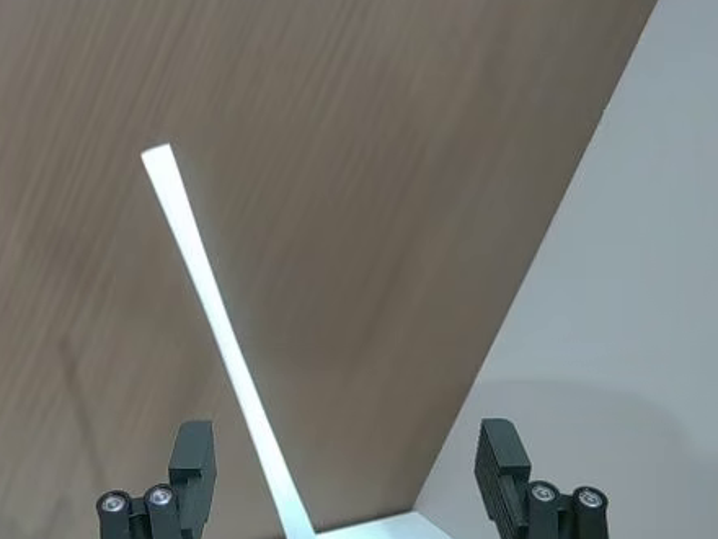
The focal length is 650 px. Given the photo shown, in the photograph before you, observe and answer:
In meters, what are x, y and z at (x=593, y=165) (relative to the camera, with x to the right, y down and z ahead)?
(0.251, -0.111, 0.715)

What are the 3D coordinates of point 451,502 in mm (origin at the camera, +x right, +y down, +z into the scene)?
(108, 274, 748)

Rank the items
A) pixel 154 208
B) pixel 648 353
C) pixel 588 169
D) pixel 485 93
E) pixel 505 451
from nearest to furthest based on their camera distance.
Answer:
pixel 505 451, pixel 154 208, pixel 485 93, pixel 648 353, pixel 588 169

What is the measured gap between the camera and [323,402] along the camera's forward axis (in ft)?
1.708

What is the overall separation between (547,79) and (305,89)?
0.302 metres

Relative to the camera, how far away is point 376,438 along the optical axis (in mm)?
616

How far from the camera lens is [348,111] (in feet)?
1.356

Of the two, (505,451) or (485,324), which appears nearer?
(505,451)

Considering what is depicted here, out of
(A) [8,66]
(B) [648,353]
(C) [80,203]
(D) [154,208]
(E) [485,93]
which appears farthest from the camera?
(B) [648,353]

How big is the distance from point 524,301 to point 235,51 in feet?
1.631

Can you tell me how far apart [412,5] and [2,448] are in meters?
0.353

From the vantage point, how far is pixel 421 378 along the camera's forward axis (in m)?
0.641

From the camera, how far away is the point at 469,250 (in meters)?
0.612

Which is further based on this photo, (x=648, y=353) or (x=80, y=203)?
(x=648, y=353)

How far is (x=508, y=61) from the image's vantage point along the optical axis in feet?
1.753

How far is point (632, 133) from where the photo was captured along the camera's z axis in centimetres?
69.8

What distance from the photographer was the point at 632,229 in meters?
0.683

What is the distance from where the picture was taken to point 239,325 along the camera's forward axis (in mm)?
407

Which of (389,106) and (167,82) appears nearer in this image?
(167,82)

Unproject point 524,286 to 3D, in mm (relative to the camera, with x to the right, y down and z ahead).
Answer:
(186, 20, 738)

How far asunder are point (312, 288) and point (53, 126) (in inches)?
8.62

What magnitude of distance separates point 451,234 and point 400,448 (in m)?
0.241

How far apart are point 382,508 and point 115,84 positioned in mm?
557
